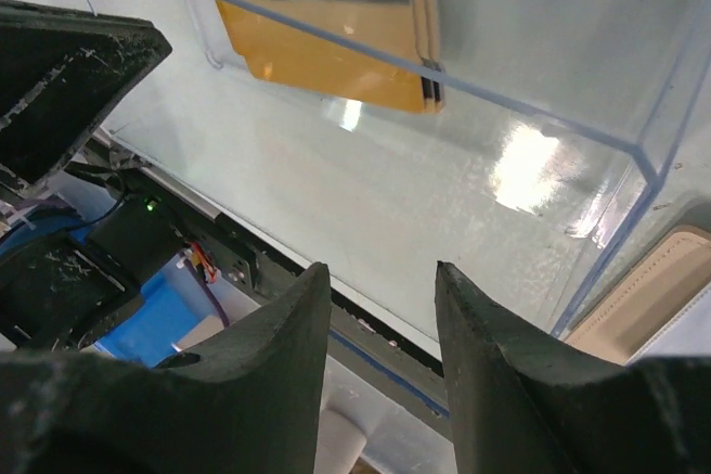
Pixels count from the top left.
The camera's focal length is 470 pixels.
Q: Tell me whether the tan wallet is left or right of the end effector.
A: right
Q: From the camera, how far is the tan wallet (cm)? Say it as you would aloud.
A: fifteen centimetres
